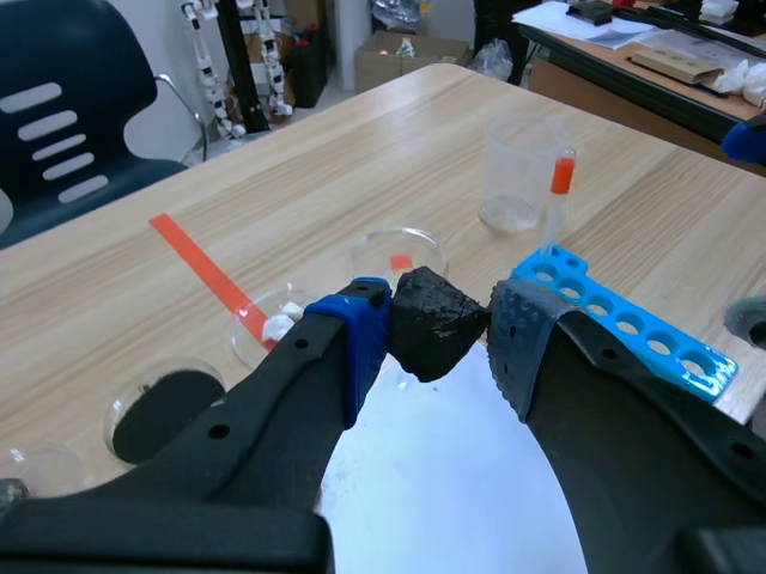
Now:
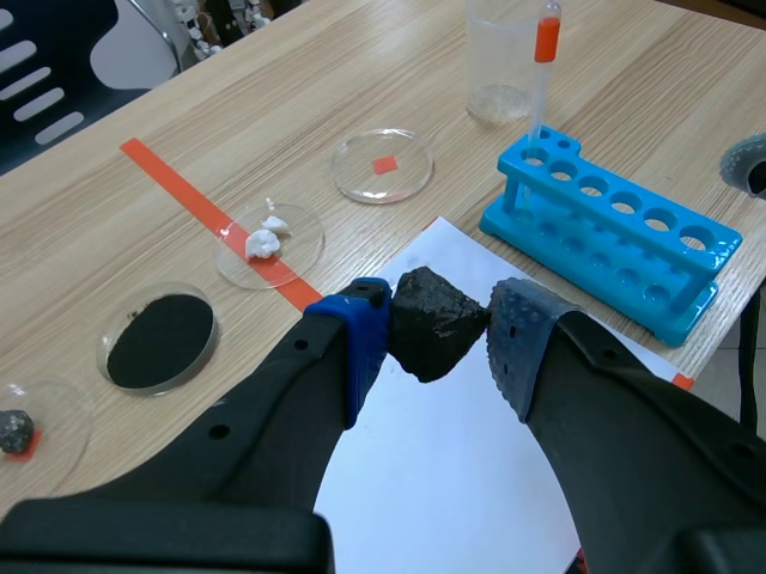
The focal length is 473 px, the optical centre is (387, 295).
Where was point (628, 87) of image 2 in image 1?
[627, 209]
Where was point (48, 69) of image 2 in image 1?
[83, 136]
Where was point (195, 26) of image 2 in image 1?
[222, 107]
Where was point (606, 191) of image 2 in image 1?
[611, 311]
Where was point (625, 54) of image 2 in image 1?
[623, 179]
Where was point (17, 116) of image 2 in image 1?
[45, 175]
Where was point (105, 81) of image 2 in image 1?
[134, 151]
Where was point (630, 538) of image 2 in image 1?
on the gripper
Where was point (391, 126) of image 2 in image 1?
[409, 225]
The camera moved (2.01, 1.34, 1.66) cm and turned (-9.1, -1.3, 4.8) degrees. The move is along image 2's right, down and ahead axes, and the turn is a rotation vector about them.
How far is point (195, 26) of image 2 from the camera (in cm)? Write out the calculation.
In image 1: (222, 107)
Lens distortion: small
With the camera's turn undone = (222, 107) rotated by (9.1, 1.3, -4.8) degrees = (202, 31)
Parallax in x = 202 - 195 = 7 px, too small to triangulate
Depth by eye: about 171.7 cm
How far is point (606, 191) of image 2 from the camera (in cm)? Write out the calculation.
In image 1: (611, 311)
Lens distortion: small
With the camera's turn undone = (611, 311) rotated by (9.1, 1.3, -4.8) degrees = (624, 216)
Parallax in y = 216 - 191 = 25 px
Pixels from centre = 216 - 295 = -79 px
Depth = (focal length * move down - pixels from centre * move ahead) / parallax = (473 * 1.34 - (-79) * 1.66) / 25 = (633.82 - (-131.14)) / 25 = 764.96 / 25 = 30.6 cm
